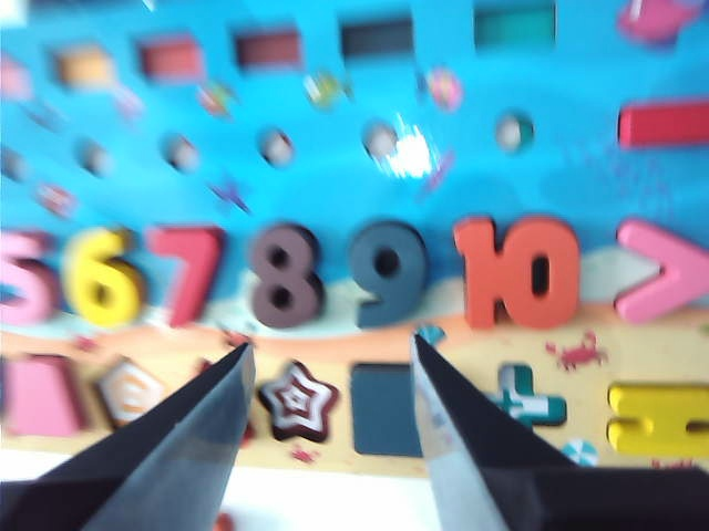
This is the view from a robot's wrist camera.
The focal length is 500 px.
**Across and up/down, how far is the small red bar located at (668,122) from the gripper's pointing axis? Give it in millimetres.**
Right 102 mm, then up 54 mm.

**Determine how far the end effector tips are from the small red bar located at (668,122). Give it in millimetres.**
Roughly 124 mm.

